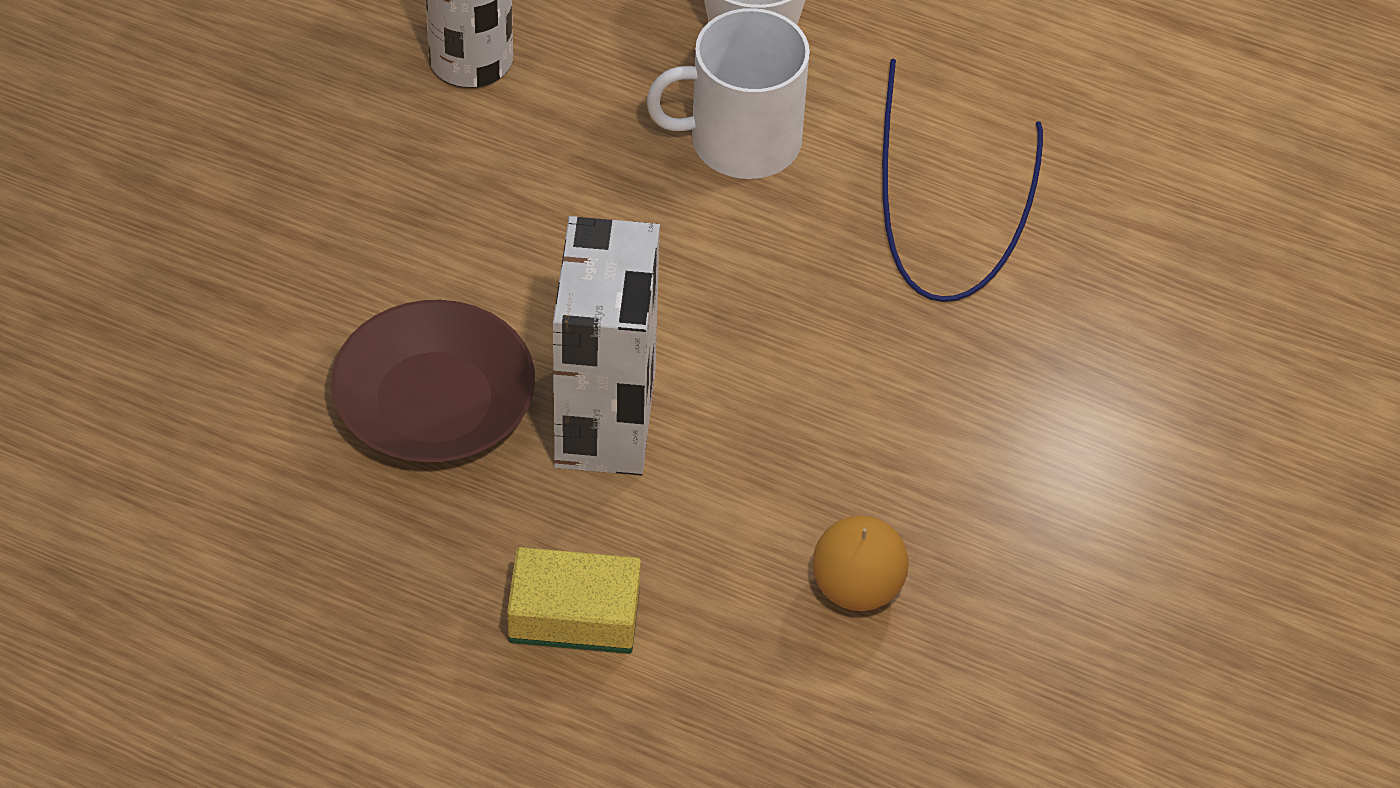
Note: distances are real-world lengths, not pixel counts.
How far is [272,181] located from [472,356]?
0.761 ft

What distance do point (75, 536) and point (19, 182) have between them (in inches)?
13.08

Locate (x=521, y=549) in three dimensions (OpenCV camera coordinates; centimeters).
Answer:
(-12.2, 10.6, 217.3)

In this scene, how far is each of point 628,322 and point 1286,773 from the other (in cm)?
53.5

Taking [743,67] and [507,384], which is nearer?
[507,384]

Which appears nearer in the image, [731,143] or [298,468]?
[298,468]

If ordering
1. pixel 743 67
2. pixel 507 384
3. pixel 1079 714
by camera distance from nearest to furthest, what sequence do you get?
pixel 1079 714 → pixel 507 384 → pixel 743 67

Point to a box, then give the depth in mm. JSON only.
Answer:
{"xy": [605, 344], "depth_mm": 2142}

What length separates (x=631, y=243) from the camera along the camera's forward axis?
7.119 ft

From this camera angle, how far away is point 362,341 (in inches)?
90.53

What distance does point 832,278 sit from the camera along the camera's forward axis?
7.788 feet

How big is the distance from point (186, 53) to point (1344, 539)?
96.6 cm

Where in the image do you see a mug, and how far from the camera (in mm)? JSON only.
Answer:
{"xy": [735, 113], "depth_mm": 2373}

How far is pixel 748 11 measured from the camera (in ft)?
7.876

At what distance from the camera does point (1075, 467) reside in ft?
7.467

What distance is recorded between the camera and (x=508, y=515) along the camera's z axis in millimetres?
2237

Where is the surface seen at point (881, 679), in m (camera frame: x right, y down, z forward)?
(0.124, 0.194, 2.165)

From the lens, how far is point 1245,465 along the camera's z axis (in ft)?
7.485

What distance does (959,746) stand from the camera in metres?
2.135
